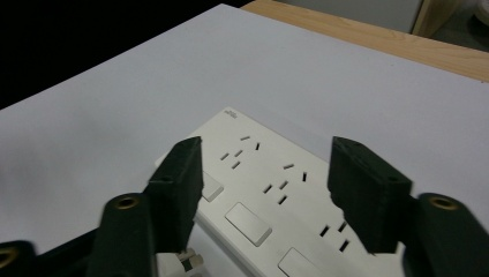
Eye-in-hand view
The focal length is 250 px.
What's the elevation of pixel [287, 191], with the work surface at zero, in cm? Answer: approx. 2.5 centimetres
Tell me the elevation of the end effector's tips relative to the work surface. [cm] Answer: approx. 8.6 centimetres
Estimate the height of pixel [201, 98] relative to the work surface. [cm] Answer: approx. 0.0 centimetres
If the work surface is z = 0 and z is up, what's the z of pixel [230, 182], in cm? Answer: approx. 2.5 centimetres
